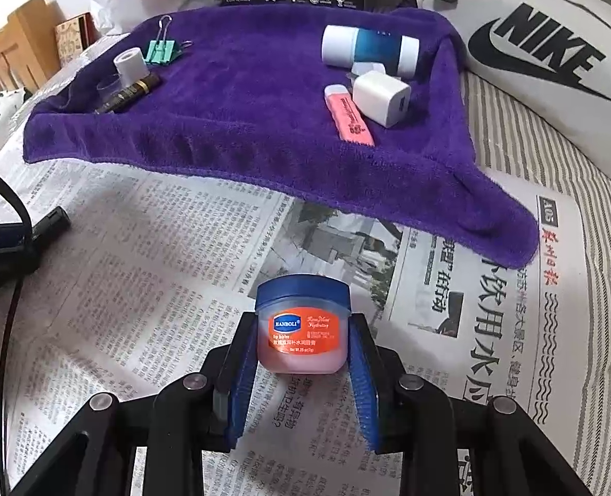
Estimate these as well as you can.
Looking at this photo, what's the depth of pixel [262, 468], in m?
About 0.099 m.
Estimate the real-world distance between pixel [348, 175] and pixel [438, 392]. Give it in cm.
Roughly 10.1 cm.
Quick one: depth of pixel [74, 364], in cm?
Around 11.7 cm.
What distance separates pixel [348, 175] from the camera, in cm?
14.2 cm or so.
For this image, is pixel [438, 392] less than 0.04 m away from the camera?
no
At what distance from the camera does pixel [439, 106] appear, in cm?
Approximately 16.7 cm.
